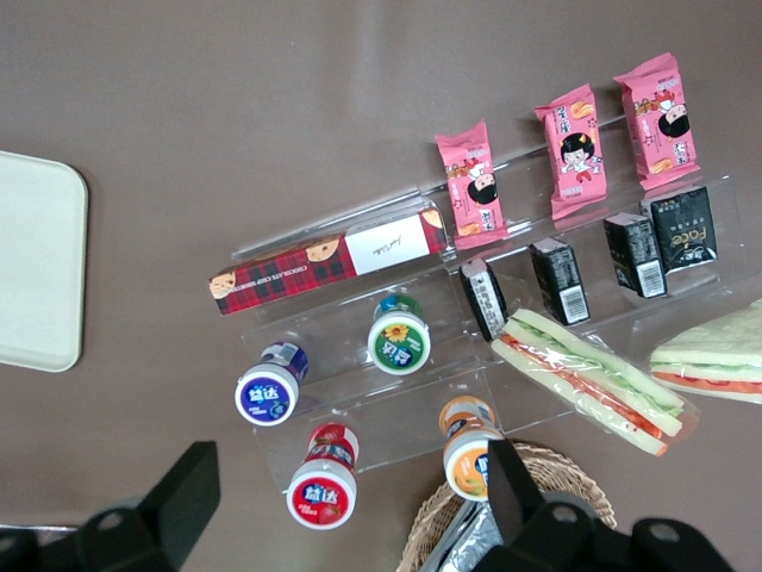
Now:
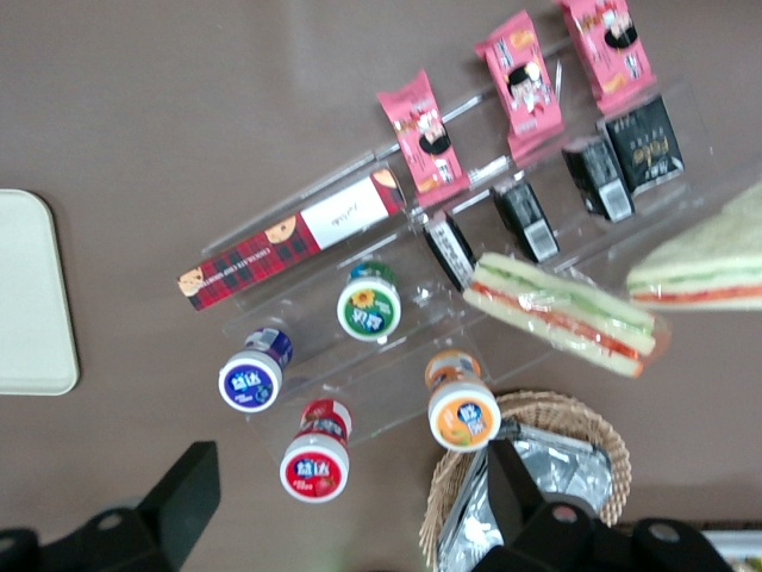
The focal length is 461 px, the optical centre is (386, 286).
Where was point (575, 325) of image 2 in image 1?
[603, 395]
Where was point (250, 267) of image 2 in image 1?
[284, 281]
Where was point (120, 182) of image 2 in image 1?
[163, 173]
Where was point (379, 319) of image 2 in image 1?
[407, 355]
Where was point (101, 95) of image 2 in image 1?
[162, 87]
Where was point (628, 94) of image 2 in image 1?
[672, 179]
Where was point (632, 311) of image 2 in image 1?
[662, 391]
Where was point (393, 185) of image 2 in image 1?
[439, 226]
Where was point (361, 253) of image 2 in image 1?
[393, 284]
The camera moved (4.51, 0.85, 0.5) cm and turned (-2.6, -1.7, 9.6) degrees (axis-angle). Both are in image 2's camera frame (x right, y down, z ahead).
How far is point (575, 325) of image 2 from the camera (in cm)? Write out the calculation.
Match in image 1: (603, 395)
Lens distortion: small
With the camera's turn undone = (603, 395) rotated by (2.6, 1.7, -9.6) degrees = (632, 336)
Disparity in x = 632 - 575 = 57 px
Pixels from centre = 632 - 386 = 246 px
Depth = (focal length * move right - pixels from centre * move ahead) / disparity = (461 * 4.51 - 246 * 0.5) / 57 = (2079.11 - 123) / 57 = 1956.11 / 57 = 34.3 cm
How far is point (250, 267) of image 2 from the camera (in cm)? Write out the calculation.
Match in image 1: (284, 281)
Lens distortion: small
With the camera's turn undone = (284, 281) rotated by (2.6, 1.7, -9.6) degrees = (297, 276)
Disparity in x = 297 - 250 = 47 px
Pixels from centre = 297 - 386 = -89 px
Depth = (focal length * move right - pixels from centre * move ahead) / disparity = (461 * 4.51 - (-89) * 0.5) / 47 = (2079.11 - (-44.5)) / 47 = 2123.61 / 47 = 45.2 cm
